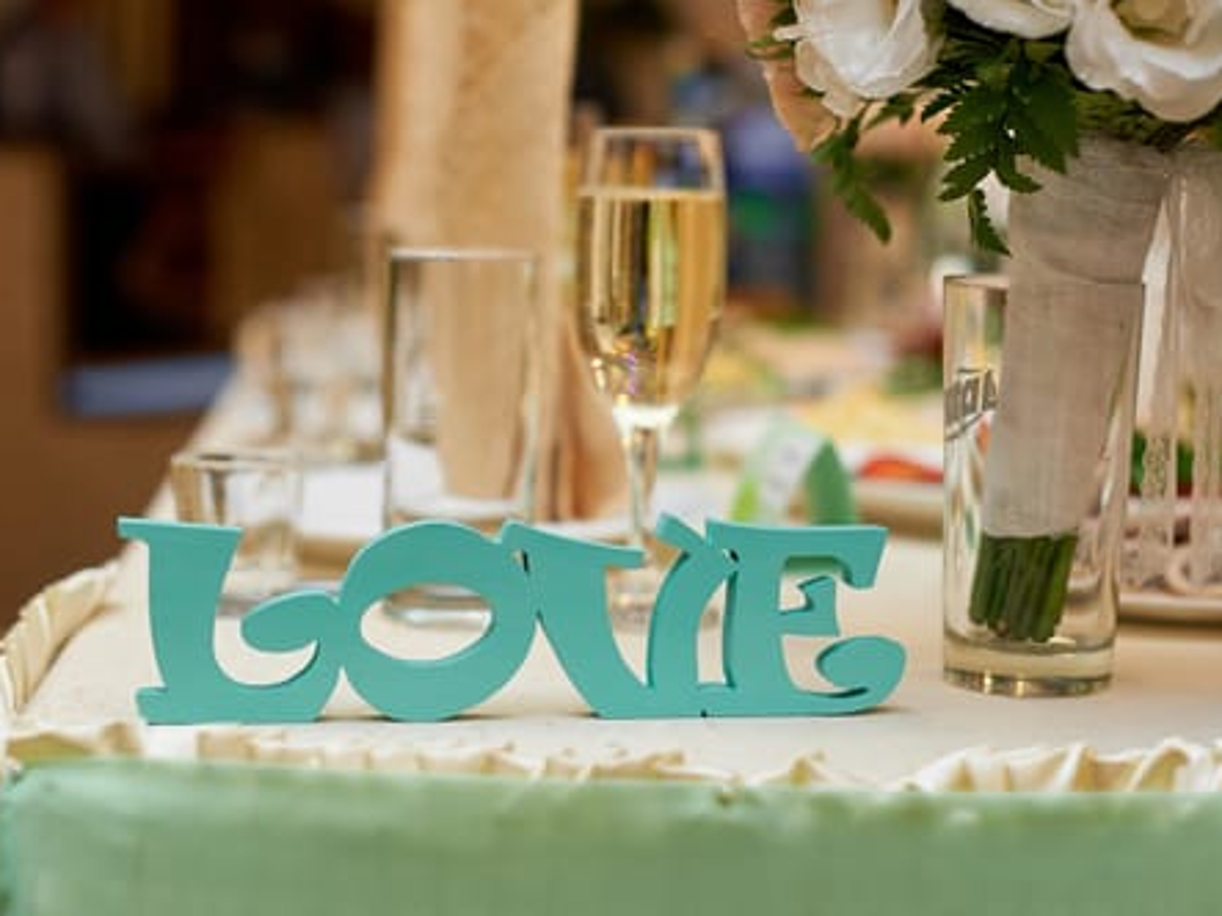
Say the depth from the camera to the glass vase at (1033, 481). The estimated depth of the glass vase at (1033, 481) from the camera is 1.43 meters.
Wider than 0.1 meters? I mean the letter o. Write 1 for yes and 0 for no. 0
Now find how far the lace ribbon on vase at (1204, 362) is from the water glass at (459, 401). The water glass at (459, 401) and the lace ribbon on vase at (1204, 362) are 0.38 meters apart.
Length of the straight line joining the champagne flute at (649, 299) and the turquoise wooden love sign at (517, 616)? distance from the champagne flute at (649, 299) to the turquoise wooden love sign at (517, 616) is roughly 0.20 meters
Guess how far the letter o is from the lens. The distance from the camera to the letter o is 1.36 meters.
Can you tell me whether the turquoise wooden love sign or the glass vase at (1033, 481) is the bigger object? When the turquoise wooden love sign is compared to the glass vase at (1033, 481), the one with the greater longest dimension is the turquoise wooden love sign.
